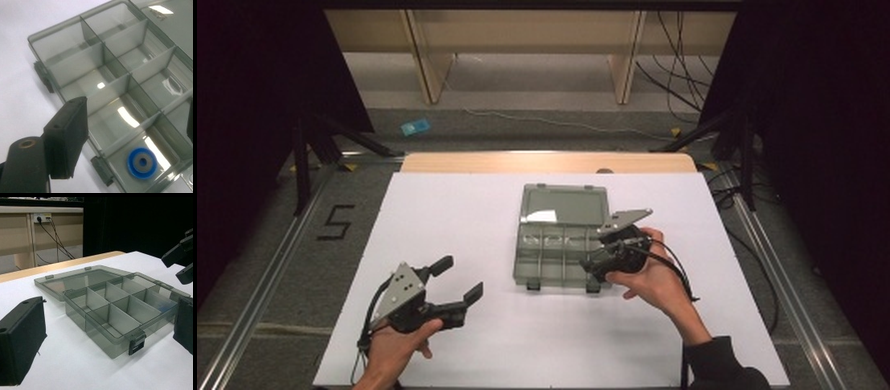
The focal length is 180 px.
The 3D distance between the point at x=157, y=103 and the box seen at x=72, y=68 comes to 10.4 cm.
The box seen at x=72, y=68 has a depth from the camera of 19.8 cm.
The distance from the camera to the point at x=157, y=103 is 19.6 cm.
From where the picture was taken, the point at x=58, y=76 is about 19.7 cm away.
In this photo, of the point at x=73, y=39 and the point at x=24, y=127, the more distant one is the point at x=73, y=39.
